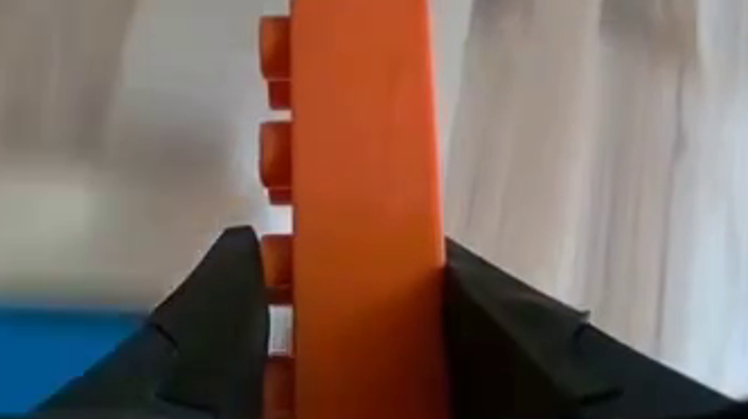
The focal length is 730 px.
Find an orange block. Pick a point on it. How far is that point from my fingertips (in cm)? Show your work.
Where the fingertips would meet: at (346, 262), depth: about 10.9 cm
Orange block: at (350, 156), depth: about 9.4 cm
Forward = object depth - fingertip depth = 9.4 - 10.9 = -1.5 cm
Right of the fingertips: about -0.1 cm
Down from the fingertips: about -1.6 cm
Total distance = sqrt(forward^2 + right^2 + down^2) = sqrt((-1.5)^2 + (-0.1)^2 + (-1.6)^2) = 2.2 cm
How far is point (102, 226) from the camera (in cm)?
15.3
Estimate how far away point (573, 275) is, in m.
0.199
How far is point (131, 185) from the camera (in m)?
0.163
